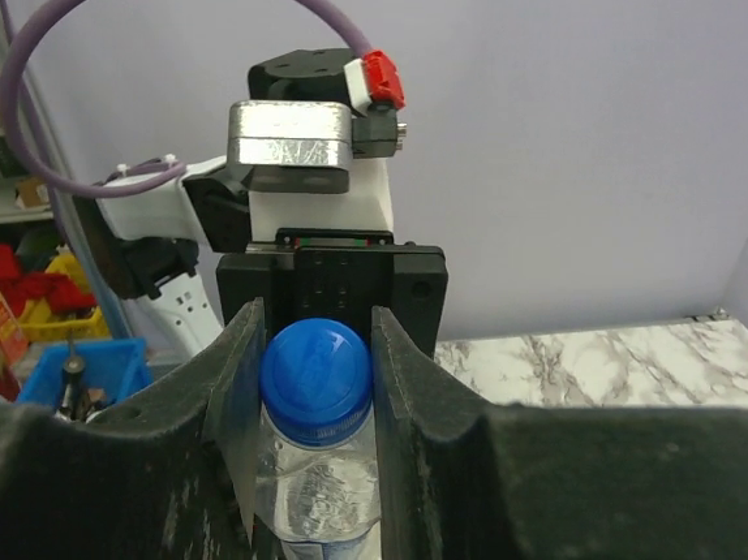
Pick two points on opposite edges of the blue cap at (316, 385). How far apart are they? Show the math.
Actual size: about 3.0 cm
Opposite edges: (316, 318), (316, 446)
Size in the image = 446 - 318 = 128 px
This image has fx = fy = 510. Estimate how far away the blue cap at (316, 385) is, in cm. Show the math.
Depth = focal length * actual size / size in the image = 510 * 3.0 / 128 = 12.0 cm
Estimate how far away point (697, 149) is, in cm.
74.3
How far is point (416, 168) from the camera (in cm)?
73.3
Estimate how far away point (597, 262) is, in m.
0.846
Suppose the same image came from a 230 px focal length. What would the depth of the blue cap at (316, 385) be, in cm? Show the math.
Depth = focal length * actual size / size in the image = 230 * 3.0 / 128 = 5.4 cm
